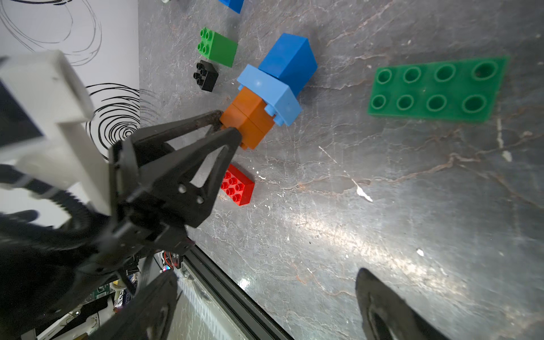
Where along the depth axis is the green oblong brick at pixel (435,88), counting from the camera in millimetres? Answer in JSON.
=> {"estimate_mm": 119}
In the wrist camera image, what side-to-side and up-down translation aligns the tool tip with the green oblong brick at pixel (435,88) in millimetres? Answer in JSON. Positive means right and up.
=> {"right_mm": 105, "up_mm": 77}
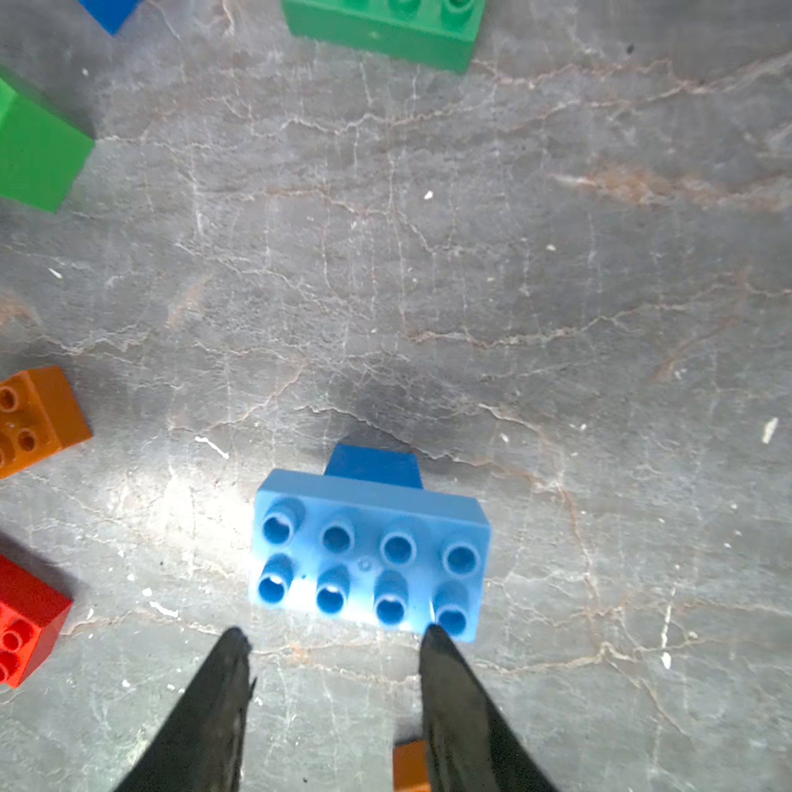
Where along the depth axis is the dark-blue brick at pixel (373,466), counting from the camera in millimetres? Answer in JSON.
=> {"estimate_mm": 158}
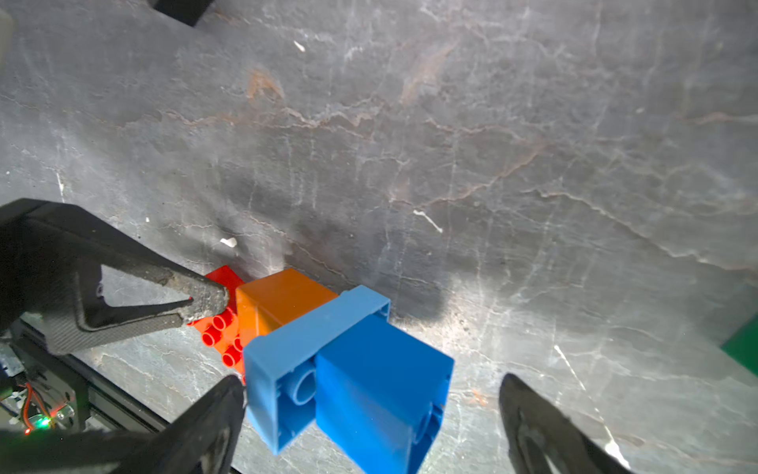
Where along the depth axis is the joined bricks at pixel (311,329), counting from the camera in millimetres? Answer in JSON.
=> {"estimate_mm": 103}
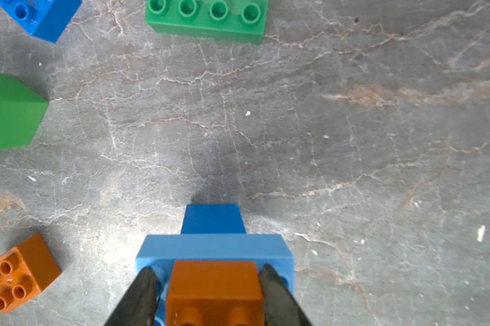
Where along the depth axis is the orange brick at pixel (214,295), counting from the camera in millimetres? Answer in JSON.
=> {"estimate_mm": 82}
